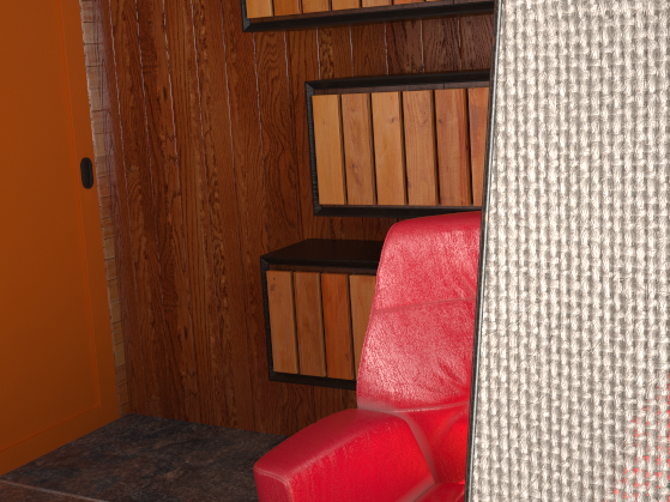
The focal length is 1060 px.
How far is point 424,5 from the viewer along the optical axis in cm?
280

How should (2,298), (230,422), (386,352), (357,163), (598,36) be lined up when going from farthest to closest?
(230,422), (2,298), (357,163), (386,352), (598,36)

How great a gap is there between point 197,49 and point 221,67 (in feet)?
0.37

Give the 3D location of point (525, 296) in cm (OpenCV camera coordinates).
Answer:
(5, 1, 31)

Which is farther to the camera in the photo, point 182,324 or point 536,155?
point 182,324

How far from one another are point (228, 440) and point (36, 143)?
120cm

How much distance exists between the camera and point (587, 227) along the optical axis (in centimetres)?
29

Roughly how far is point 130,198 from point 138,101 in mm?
354

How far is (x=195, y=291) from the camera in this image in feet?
12.2

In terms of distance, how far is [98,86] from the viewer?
3767mm

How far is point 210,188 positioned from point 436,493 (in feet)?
6.17

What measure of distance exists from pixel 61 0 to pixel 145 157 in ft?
2.00

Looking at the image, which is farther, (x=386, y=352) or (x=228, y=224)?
(x=228, y=224)

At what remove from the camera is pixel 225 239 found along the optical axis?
362 centimetres

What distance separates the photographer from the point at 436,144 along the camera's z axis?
2.86 meters

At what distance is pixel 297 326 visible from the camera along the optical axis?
124 inches

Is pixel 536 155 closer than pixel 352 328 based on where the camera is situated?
Yes

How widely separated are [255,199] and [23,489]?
1.96m

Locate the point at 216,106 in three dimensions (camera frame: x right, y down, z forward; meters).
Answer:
(-0.40, -0.49, 3.53)

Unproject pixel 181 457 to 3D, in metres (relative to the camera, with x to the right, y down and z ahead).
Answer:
(-0.51, 0.68, 3.51)

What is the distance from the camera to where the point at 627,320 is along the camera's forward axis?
0.29 m

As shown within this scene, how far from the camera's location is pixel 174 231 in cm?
372

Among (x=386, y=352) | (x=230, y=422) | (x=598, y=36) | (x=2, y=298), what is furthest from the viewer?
(x=230, y=422)
